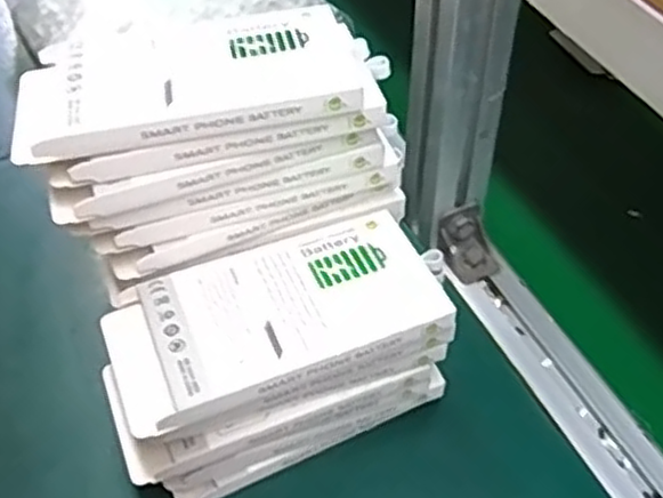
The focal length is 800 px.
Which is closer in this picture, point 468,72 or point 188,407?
point 188,407

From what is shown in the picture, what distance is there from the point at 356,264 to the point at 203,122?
0.102 meters

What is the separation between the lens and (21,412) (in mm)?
436

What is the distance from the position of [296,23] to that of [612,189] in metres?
0.390

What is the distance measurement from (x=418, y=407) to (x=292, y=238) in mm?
125

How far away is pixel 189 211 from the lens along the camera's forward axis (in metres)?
0.379

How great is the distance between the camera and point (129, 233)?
37.6cm

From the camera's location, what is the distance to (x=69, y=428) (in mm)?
428

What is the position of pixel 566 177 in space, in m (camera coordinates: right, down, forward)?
(0.208, -0.063, 0.700)

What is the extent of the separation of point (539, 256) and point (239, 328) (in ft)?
1.370

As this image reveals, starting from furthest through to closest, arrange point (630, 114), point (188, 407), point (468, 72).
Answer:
point (630, 114) > point (468, 72) > point (188, 407)

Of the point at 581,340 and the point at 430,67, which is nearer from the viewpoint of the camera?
the point at 430,67

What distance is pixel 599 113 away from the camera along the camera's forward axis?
0.679 metres

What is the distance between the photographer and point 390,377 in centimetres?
39.5

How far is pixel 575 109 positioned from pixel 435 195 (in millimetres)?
259

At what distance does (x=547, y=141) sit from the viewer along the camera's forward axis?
2.308ft

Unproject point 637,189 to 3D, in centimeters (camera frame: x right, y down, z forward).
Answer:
(26.0, -5.1, 67.0)

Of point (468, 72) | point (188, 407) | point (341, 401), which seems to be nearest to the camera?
point (188, 407)

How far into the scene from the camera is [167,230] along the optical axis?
382 mm

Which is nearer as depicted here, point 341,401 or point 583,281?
point 341,401

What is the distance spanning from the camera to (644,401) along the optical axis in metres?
0.643

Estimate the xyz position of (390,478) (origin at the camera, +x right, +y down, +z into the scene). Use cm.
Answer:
(3.2, 12.2, 42.5)

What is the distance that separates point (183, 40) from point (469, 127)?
0.779 feet
